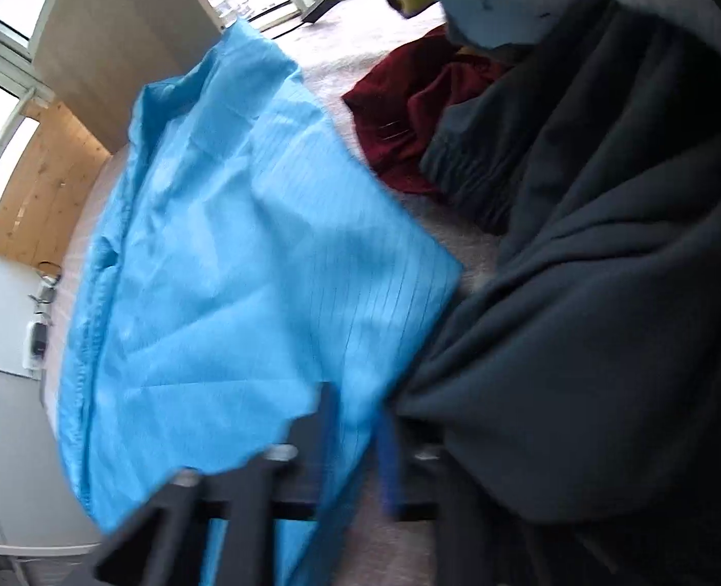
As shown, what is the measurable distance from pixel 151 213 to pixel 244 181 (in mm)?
128

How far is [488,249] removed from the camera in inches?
5.08

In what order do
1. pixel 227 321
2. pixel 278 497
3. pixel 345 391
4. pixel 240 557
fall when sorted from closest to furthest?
pixel 240 557 < pixel 278 497 < pixel 345 391 < pixel 227 321

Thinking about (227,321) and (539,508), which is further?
(227,321)

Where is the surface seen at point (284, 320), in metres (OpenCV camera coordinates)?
(-0.037, 0.013, 0.151)

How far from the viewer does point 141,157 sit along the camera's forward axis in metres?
0.293

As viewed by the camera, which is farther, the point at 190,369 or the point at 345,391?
the point at 190,369

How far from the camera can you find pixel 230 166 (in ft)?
0.683

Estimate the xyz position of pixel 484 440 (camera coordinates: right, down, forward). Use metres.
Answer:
(0.028, 0.032, 0.060)

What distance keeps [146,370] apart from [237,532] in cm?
19.8

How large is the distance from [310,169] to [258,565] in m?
0.161

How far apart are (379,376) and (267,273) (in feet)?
0.286

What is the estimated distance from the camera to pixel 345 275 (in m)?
0.131

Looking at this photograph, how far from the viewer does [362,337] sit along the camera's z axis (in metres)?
0.120

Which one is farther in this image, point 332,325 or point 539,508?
point 332,325

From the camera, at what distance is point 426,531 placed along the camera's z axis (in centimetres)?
10.3

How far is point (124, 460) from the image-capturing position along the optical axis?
0.591ft

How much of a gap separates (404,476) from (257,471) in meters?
0.036

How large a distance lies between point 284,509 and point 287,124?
0.198m

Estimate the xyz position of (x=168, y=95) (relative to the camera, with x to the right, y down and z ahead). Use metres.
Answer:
(-0.242, -0.258, 0.286)

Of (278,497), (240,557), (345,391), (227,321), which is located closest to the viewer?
(240,557)

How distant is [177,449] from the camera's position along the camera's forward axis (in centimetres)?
15.7

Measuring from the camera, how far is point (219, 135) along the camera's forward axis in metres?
0.218
